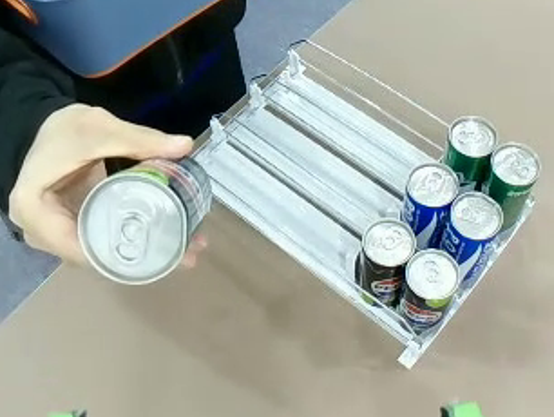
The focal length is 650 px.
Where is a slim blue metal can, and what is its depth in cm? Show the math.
Position in the image: (475, 213)
Opposite edges: (450, 257), (489, 198)
Apparent size = sqrt((489 - 450)^2 + (257 - 198)^2) = 71 px
Actual size: about 7.0 cm
Depth = focal length * actual size / apparent size = 650 * 7.0 / 71 = 64.1 cm
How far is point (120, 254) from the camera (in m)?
0.382
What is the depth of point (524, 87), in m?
0.838
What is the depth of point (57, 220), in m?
0.419
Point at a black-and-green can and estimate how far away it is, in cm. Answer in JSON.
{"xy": [515, 167], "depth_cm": 62.1}
